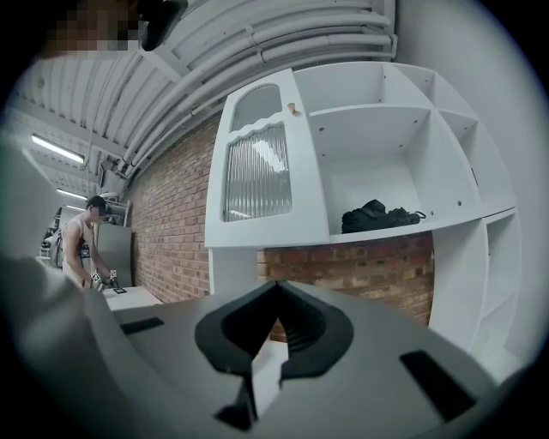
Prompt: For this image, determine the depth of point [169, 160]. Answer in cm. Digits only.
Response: 117.5

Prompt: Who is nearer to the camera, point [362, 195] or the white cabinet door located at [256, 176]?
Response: white cabinet door located at [256, 176]

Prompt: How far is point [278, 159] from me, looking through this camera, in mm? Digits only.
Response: 282

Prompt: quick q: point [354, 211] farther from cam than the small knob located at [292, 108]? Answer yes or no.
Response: yes

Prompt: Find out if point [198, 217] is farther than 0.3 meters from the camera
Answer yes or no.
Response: yes

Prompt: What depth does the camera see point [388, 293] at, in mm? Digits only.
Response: 382

